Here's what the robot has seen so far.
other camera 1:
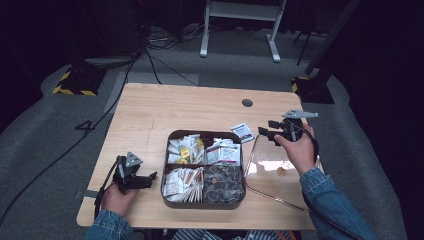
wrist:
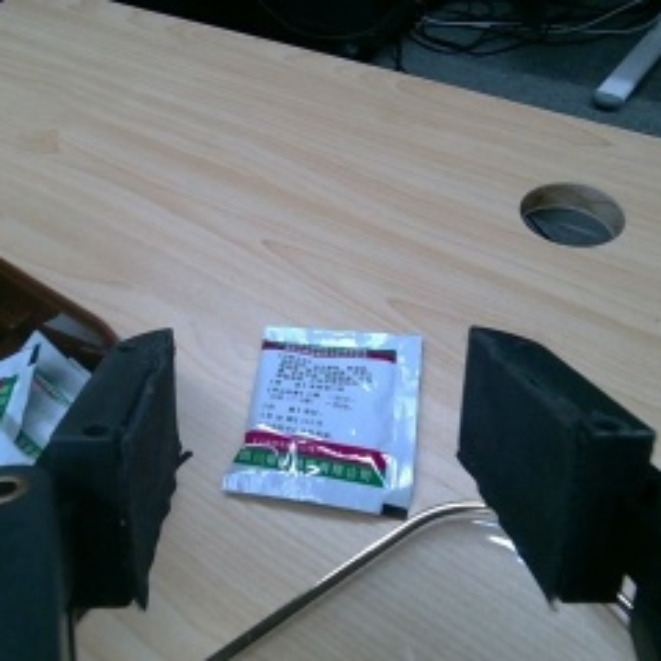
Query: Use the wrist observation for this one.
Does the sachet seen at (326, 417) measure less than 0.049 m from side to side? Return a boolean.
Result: false
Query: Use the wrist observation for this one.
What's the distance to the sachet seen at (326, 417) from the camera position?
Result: 0.239 m
